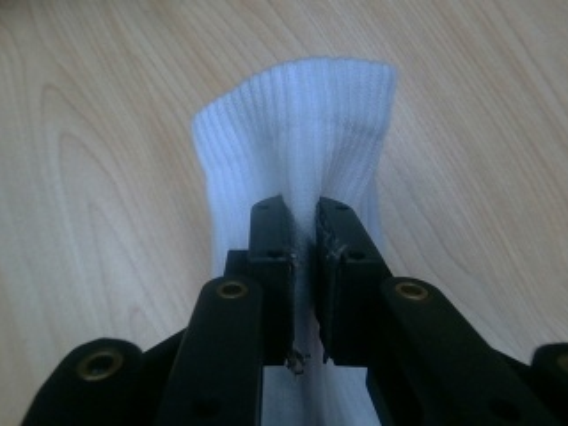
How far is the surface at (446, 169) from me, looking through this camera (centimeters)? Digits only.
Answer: 17.5
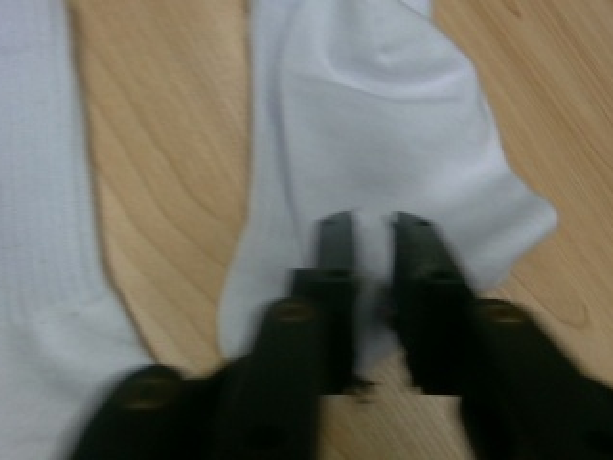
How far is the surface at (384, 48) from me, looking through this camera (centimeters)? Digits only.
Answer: 13.6
